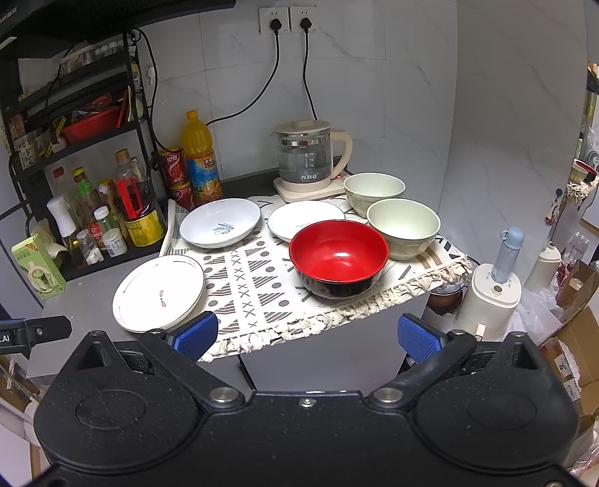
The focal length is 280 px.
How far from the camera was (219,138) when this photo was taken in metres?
0.71

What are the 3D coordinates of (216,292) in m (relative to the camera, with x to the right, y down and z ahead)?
(-0.166, 0.082, 0.484)

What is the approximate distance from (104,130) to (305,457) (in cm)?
65.4

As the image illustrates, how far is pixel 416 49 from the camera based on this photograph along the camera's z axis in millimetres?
749

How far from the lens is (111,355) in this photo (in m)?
0.06

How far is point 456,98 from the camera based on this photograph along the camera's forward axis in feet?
3.03

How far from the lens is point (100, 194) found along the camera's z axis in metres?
0.52

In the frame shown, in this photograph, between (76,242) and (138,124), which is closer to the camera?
(138,124)

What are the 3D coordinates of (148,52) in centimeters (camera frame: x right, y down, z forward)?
(-39.7, -48.7, 48.0)

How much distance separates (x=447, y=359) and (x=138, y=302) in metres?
0.54

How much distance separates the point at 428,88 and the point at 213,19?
0.79 m

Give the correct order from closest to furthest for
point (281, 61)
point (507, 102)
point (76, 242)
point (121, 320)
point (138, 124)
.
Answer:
point (121, 320)
point (138, 124)
point (76, 242)
point (281, 61)
point (507, 102)

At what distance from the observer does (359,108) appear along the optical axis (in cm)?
81.8

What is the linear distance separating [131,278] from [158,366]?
1.729 feet

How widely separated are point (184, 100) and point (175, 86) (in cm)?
4.8

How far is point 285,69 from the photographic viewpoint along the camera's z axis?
66.4cm

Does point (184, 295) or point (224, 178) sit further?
point (224, 178)

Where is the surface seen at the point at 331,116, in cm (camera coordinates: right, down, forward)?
(7.5, -40.9, 80.0)

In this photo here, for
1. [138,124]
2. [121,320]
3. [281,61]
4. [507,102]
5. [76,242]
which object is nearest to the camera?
[121,320]

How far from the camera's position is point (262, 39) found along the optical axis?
0.59 meters

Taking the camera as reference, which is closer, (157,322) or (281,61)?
(157,322)

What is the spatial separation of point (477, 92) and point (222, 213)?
103.2 cm

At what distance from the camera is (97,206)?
1.757ft
